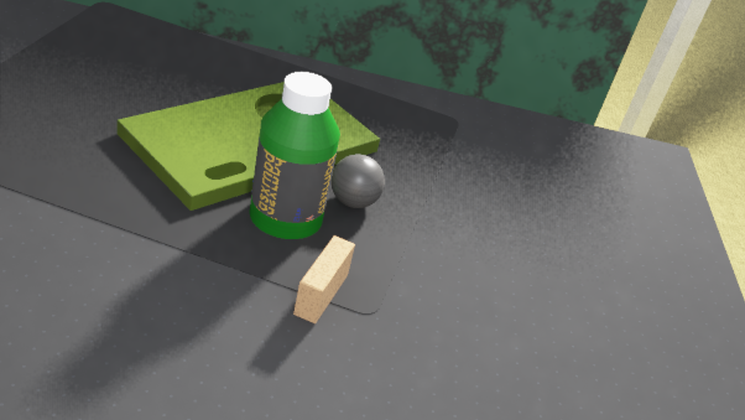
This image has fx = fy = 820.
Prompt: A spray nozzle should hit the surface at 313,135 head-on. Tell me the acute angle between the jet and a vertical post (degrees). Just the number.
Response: 58

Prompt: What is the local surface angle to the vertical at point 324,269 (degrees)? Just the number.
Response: 90

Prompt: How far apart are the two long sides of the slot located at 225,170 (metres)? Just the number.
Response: 0.015

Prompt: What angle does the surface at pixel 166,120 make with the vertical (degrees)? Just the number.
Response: 90

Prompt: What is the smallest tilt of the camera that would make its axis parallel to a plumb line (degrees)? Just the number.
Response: 54

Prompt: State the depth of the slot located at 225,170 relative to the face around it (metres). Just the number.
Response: 0.010

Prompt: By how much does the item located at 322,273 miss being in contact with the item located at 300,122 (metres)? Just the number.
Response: 0.033

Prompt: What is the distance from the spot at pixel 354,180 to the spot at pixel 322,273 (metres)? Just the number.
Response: 0.103

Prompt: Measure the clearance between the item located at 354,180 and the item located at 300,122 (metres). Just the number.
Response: 0.010

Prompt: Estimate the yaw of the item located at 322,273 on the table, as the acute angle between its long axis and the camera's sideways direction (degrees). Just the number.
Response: 69

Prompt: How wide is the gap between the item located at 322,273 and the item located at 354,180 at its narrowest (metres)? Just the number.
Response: 0.060

